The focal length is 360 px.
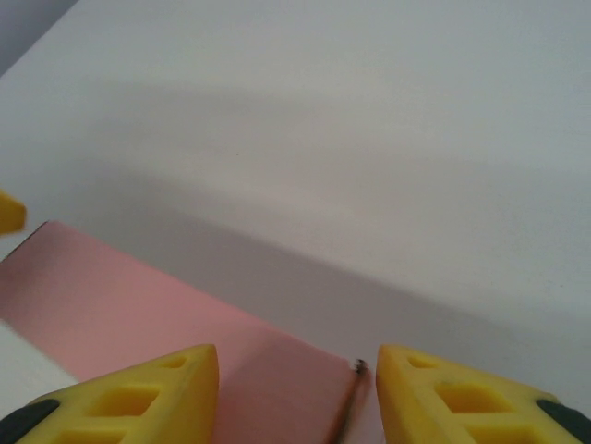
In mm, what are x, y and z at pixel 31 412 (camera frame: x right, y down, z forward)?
(-45, 32, 60)

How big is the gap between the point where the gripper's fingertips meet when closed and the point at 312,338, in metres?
0.108

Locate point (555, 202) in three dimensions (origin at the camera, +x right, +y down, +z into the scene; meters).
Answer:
(0.142, -0.011, 0.196)

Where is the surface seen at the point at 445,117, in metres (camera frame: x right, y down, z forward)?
(0.102, -0.072, 0.247)

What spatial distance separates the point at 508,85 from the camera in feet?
0.802

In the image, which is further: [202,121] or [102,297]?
[202,121]

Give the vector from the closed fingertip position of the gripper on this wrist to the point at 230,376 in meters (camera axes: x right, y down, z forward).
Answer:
(-0.020, 0.008, 0.009)

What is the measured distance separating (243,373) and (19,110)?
1.655 ft

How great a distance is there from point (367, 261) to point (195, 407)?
15.2cm

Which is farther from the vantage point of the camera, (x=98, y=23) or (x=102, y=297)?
(x=98, y=23)

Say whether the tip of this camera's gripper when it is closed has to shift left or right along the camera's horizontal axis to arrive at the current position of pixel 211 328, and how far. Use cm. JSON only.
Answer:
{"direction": "left", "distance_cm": 2.8}

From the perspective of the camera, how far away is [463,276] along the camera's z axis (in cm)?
19.1

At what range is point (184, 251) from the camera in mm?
254

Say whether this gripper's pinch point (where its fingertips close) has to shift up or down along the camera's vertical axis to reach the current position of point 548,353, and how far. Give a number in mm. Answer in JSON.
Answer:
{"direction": "down", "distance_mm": 25}

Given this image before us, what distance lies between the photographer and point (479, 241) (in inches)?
7.78

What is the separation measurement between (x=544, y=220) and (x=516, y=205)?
0.016 metres

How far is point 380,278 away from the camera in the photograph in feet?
0.668

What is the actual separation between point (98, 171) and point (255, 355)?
0.971 ft

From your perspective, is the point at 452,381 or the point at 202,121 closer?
the point at 452,381

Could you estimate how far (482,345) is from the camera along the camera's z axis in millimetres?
172

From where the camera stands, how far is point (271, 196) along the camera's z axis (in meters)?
0.256

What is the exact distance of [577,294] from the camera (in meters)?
0.172

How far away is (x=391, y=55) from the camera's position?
29.3cm

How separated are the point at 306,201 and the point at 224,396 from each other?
161 mm

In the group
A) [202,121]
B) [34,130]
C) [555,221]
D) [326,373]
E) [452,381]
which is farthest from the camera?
[34,130]

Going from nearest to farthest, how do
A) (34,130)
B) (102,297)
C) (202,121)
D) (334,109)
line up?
(102,297) → (334,109) → (202,121) → (34,130)

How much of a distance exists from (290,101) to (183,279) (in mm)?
167
